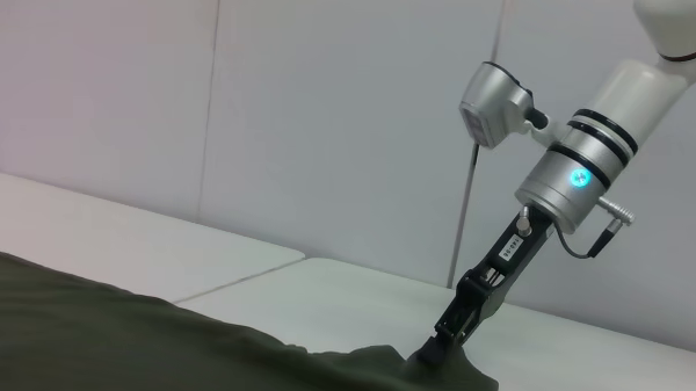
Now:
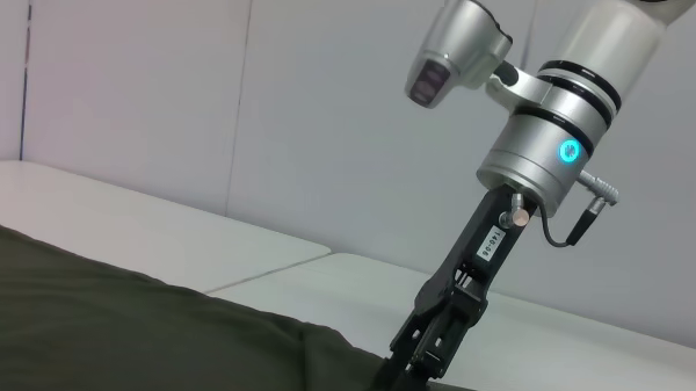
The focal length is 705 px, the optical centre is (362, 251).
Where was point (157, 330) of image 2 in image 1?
[127, 342]
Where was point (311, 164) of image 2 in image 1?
[283, 168]
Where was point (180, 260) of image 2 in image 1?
[151, 269]
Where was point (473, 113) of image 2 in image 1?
[445, 114]
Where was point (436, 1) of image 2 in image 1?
[405, 3]
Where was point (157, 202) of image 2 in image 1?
[127, 210]
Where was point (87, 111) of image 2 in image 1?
[53, 120]
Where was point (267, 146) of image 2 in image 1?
[238, 152]
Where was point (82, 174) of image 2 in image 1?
[50, 184]
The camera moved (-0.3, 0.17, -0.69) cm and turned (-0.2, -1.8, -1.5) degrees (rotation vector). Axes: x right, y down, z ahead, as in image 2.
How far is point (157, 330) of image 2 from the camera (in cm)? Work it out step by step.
In image 1: (127, 342)
Lens distortion: small
Without the rotation = (127, 342) rotated by (0.2, 1.8, 1.5) degrees = (149, 333)
Shift in x = 149 - 157 = -8 px, too small to triangulate
Depth: about 54.7 cm
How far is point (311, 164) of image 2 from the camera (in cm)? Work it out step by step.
In image 1: (283, 168)
Lens distortion: small
Without the rotation = (283, 168) rotated by (0.2, 1.8, 1.5) degrees = (308, 164)
Shift in x = 308 - 311 = -3 px, too small to triangulate
Depth: about 87.8 cm
